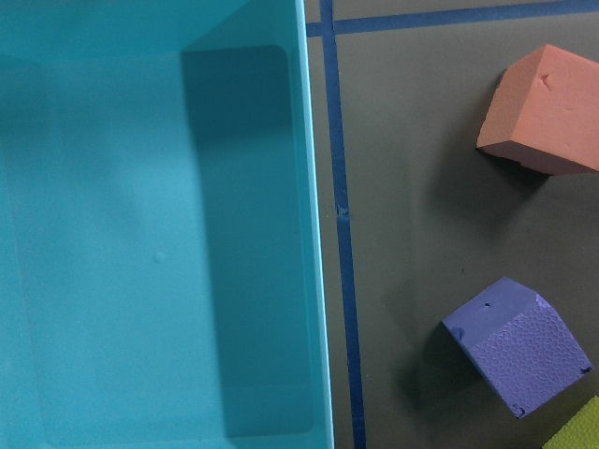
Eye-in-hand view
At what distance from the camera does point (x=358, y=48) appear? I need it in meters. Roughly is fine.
0.32 m
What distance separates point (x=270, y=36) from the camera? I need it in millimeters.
301 mm
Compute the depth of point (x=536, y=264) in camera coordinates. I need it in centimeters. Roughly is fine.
34 cm
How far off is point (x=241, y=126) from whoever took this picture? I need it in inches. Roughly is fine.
13 in
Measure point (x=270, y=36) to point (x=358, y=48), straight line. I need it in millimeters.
66 mm
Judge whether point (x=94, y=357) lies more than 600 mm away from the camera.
no
